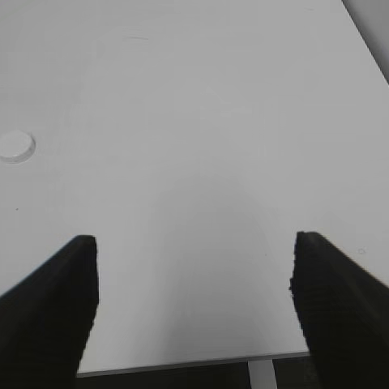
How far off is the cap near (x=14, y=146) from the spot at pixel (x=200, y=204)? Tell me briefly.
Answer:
~8.7 inches
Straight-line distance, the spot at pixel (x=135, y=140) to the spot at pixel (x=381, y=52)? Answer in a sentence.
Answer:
That's roughly 15.8 inches.
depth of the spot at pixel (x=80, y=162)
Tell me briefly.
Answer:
About 17.5 inches.
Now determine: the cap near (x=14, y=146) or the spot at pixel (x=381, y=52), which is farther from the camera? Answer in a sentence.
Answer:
It's the spot at pixel (x=381, y=52).
